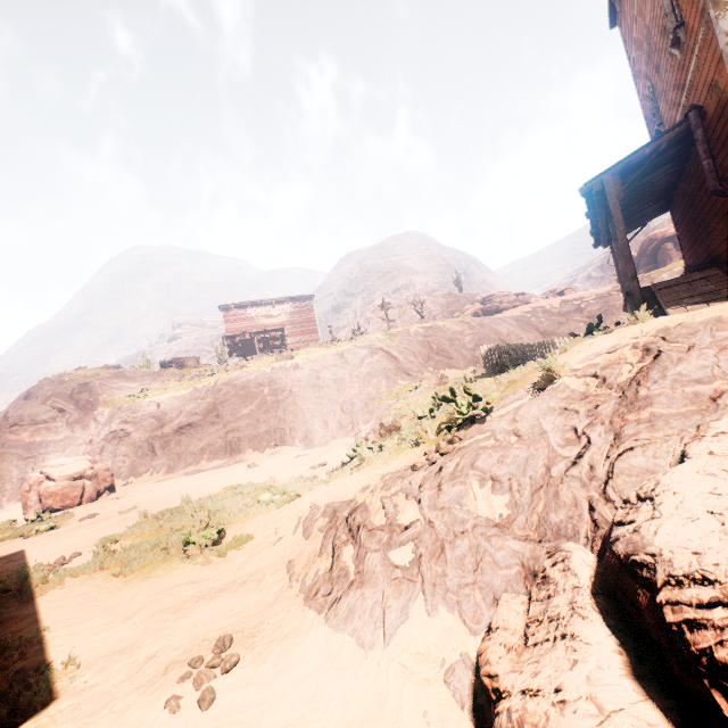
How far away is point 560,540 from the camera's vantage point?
2.79 m

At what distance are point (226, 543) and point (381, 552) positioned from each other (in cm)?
377

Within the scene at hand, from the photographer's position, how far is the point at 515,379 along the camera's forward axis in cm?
697

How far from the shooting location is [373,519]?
173 inches

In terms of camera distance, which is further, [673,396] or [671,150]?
[671,150]

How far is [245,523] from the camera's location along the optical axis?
7.58 meters

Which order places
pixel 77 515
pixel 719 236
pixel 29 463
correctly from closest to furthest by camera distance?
pixel 719 236 → pixel 77 515 → pixel 29 463

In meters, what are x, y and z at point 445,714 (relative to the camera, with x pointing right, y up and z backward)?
(0.55, -2.36, -2.45)

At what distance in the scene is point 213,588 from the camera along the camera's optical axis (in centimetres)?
505

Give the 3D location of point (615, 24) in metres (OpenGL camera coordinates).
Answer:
(9.06, 12.21, -13.09)

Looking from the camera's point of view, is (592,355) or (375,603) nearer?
(375,603)

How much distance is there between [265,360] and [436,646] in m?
28.6

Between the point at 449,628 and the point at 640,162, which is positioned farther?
the point at 640,162

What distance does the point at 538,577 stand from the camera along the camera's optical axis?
2621mm

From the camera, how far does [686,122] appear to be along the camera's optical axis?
748 cm

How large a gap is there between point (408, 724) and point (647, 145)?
35.7ft

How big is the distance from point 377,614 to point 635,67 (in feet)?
57.1

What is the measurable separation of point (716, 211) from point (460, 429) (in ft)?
26.8

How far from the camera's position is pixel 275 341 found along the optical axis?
1577 inches

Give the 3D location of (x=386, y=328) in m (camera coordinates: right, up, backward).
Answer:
(3.34, 5.40, -54.84)

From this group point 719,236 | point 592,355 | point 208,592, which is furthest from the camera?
point 719,236

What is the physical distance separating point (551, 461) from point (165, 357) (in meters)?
76.5

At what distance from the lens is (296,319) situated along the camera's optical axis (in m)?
40.9
